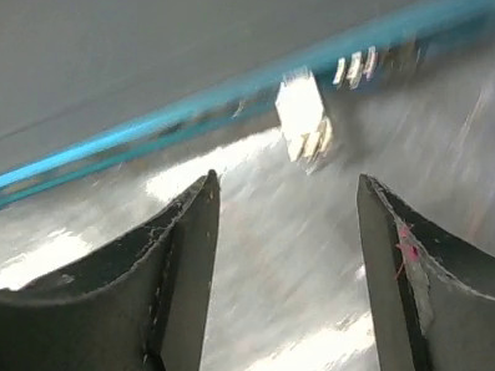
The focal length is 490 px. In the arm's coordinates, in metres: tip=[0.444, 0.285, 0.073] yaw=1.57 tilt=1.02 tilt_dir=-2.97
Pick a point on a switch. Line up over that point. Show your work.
Switch: at (299, 108)
Spot straight below the gripper: (328, 190)
Error right in the picture ≈ -0.002 m
Error up in the picture ≈ 0.029 m
Picture right, in the arm's axes = (cos(yaw), sin(yaw)) = (cos(1.57), sin(1.57)) = (0.001, 1.000)
Picture up, in the arm's axes = (-sin(yaw), cos(yaw)) = (-1.000, 0.001)
Move = error right × picture right + error up × picture up = -0.002 × (0.001, 1.000) + 0.029 × (-1.000, 0.001) = (-0.029, -0.002) m
Goal = tip + move = (0.444, 0.285) + (-0.029, -0.002) = (0.415, 0.283) m
Length of the move = √((-0.029)² + (-0.002)²) = 0.029 m
Lined up before moving (within 0.02 m)? 0.029 ≥ 0.02, so no
